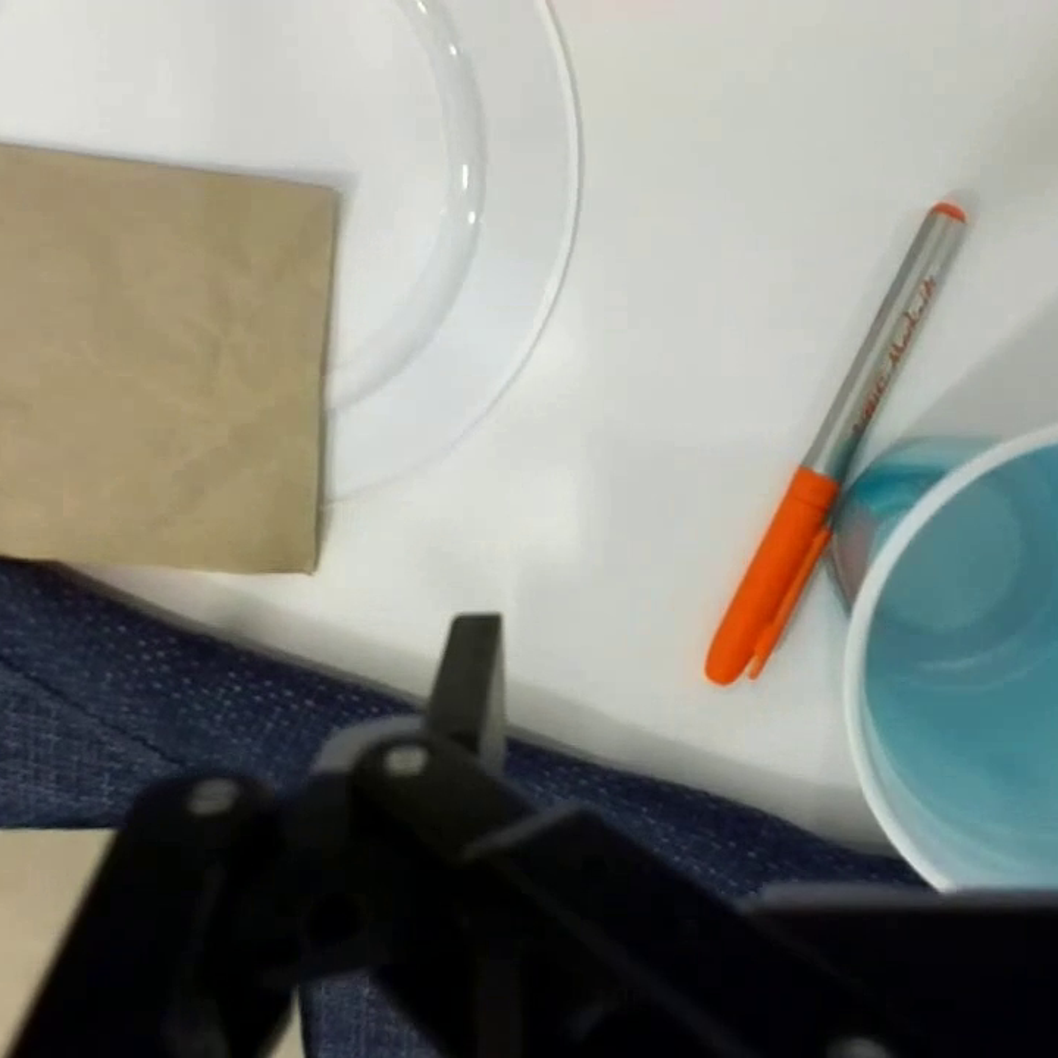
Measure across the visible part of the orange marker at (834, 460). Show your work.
True size ≈ 14.1 cm
Edge pixels: (723, 684), (960, 211)
Size in pixels = √((960 − 723)² + (684 − 211)²) = 529 px
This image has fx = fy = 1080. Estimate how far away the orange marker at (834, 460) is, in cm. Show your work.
Depth = focal length × true size ÷ size in pixels = 1080 × 14.1 ÷ 529 = 28.8 cm
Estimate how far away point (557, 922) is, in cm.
8.5
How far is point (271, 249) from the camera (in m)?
0.28
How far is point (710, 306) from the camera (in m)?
0.29
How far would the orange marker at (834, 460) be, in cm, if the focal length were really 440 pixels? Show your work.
Depth = focal length × true size ÷ size in pixels = 440 × 14.1 ÷ 529 = 11.7 cm
